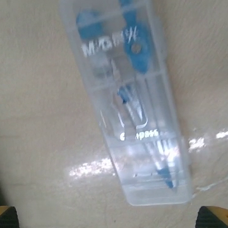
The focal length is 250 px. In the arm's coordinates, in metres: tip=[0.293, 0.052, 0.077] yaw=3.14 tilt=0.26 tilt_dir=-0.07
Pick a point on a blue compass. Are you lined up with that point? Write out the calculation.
Blue compass: pixel (125, 92)
Going straight down, the gripper lands at: (137, 140)
Error right in the picture: about -0.008 m
Error up in the picture: about 0.031 m
Picture right, in the arm's axes = (cos(yaw), sin(yaw)) = (cos(3.14), sin(3.14)) = (-1.000, 0.002)
Picture up, in the arm's axes = (-sin(yaw), cos(yaw)) = (-0.002, -1.000)
Move = error right * picture right + error up * picture up = -0.008 * (-1.000, 0.002) + 0.031 * (-0.002, -1.000) = (0.008, -0.031) m
New position = tip + move = (0.293, 0.052) + (0.008, -0.031) = (0.301, 0.021) m
Distance to move = sqrt(0.008^2 + (-0.031)^2) = 0.032 m
Lined up (within 0.02 m)? 0.032 >= 0.02, so no
